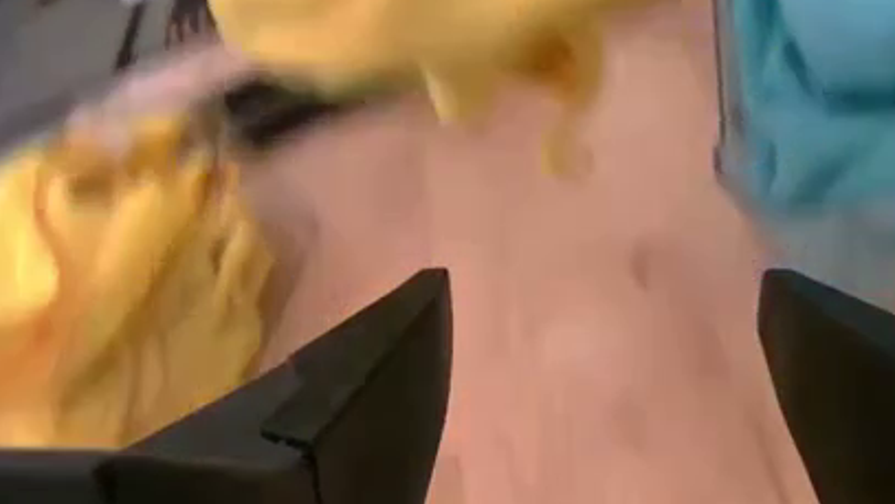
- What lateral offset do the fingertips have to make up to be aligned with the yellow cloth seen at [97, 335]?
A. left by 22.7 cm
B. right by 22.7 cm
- A. left by 22.7 cm
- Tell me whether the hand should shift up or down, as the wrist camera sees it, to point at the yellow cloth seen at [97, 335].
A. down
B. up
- A. down
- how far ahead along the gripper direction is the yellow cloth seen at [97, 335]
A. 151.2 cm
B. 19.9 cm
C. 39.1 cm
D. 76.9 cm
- B. 19.9 cm
